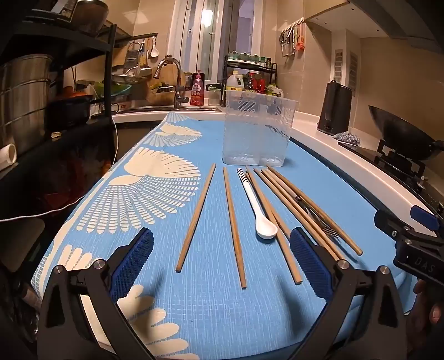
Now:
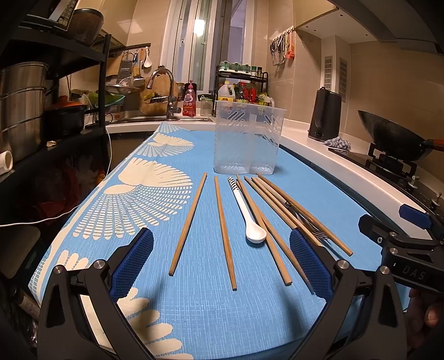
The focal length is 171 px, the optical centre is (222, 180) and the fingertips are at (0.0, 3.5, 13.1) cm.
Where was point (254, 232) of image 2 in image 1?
[264, 227]
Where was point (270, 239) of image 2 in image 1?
[281, 235]
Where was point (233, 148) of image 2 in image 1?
[243, 138]
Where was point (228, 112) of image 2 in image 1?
[238, 102]
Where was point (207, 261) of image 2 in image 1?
[216, 257]
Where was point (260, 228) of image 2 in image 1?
[271, 222]
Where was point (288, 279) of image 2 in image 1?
[298, 278]
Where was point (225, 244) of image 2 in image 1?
[235, 239]
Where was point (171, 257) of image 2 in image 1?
[178, 252]
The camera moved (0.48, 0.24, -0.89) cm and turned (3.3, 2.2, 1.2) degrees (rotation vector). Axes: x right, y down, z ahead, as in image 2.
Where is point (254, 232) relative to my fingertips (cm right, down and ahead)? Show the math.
In image 1: (264, 227)
Lens distortion: small
With the camera's turn undone = (264, 227) rotated by (-3.3, -2.2, -1.2) degrees = (259, 236)
Shift in x = 259 − 254 = 5 px, too small to triangulate
Depth by eye ≈ 19.3 cm
Right of the camera ≈ 3.8 cm
Down from the camera ≈ 6.1 cm
Offset = (right, down, depth) − fingertips = (3.8, 6.1, 19.3) − (0.0, 3.5, 13.1) = (3.8, 2.6, 6.2) cm
Between the fingers? no
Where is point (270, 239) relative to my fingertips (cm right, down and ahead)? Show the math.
In image 1: (281, 235)
Lens distortion: small
With the camera's turn undone = (281, 235) rotated by (-3.3, -2.2, -1.2) degrees = (276, 244)
Shift in x = 276 − 270 = 6 px, too small to triangulate
Depth by eye ≈ 18.4 cm
Right of the camera ≈ 5.6 cm
Down from the camera ≈ 6.9 cm
Offset = (right, down, depth) − fingertips = (5.6, 6.9, 18.4) − (0.0, 3.5, 13.1) = (5.6, 3.4, 5.3) cm
Between the fingers? no
